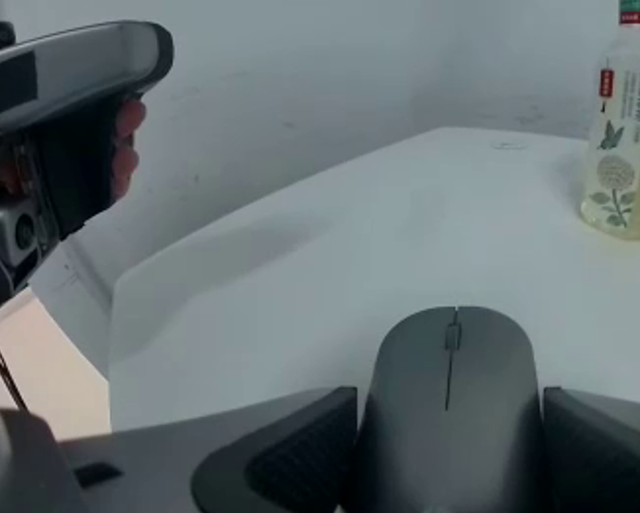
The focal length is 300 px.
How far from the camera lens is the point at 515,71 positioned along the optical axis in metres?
0.482

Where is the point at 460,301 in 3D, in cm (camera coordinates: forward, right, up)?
(16.2, 8.1, -2.8)

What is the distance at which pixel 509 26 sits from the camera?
0.442m

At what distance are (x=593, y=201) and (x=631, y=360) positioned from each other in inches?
5.01

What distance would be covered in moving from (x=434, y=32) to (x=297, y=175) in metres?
0.513

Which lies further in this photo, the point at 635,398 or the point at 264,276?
the point at 264,276

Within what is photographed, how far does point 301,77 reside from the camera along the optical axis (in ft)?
2.183

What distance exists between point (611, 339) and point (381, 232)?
0.193m

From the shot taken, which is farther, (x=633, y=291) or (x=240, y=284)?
(x=240, y=284)

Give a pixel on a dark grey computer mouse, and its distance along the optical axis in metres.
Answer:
[448,456], 0.065 metres

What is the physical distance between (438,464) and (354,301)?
0.441 ft

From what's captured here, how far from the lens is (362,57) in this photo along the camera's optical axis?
69.3 cm

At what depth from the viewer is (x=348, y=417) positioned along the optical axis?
89 millimetres

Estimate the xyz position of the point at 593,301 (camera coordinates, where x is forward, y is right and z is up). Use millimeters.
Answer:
(117, 148, -28)

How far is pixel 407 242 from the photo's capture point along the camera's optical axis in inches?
9.15

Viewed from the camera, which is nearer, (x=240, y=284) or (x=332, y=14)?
(x=240, y=284)

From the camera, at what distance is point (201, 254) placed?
34.3cm

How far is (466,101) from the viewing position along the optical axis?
2.101 ft

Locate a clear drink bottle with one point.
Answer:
[637,95]
